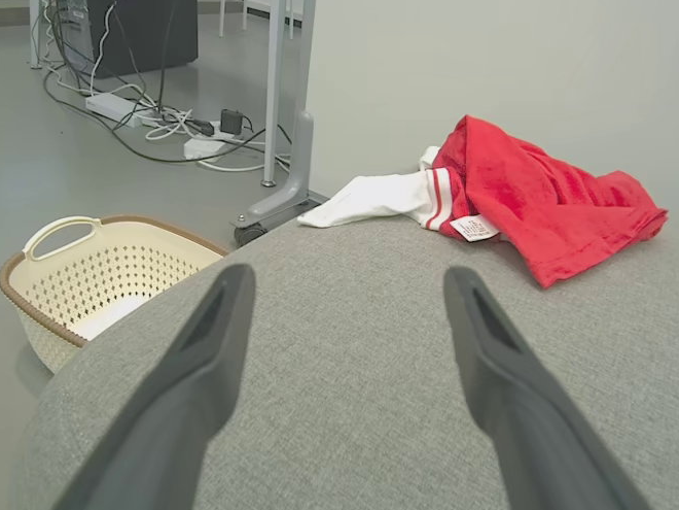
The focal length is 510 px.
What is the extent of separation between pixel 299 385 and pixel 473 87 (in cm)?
69.9

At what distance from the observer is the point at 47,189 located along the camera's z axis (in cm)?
116.7

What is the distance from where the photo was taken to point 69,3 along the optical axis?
5.615 feet

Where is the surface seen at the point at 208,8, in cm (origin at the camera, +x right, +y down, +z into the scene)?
(-70.6, -132.8, 271.5)

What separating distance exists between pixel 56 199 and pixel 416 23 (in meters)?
0.852

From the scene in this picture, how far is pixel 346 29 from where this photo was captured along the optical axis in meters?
0.918

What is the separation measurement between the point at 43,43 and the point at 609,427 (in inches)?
90.50

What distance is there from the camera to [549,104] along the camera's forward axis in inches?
29.85

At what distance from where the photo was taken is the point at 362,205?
41.9cm

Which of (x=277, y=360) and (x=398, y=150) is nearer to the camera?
(x=277, y=360)

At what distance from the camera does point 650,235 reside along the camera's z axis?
0.408m

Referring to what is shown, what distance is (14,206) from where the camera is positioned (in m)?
1.097

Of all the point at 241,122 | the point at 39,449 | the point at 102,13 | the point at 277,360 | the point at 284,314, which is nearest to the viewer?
the point at 39,449

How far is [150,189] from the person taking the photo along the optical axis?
119.6cm

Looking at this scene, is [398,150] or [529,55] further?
[398,150]

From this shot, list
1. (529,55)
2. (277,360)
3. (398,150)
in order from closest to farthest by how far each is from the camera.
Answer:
(277,360) < (529,55) < (398,150)

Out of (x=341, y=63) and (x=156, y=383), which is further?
(x=341, y=63)

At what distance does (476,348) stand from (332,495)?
0.165 meters

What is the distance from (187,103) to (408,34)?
1021mm

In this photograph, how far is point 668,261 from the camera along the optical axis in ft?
1.270

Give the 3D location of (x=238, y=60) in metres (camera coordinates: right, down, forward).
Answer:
(-0.423, -0.816, 2.114)

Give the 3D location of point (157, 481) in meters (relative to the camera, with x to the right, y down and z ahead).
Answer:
(-0.023, 0.028, 0.064)

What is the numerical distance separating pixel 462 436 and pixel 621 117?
650 mm
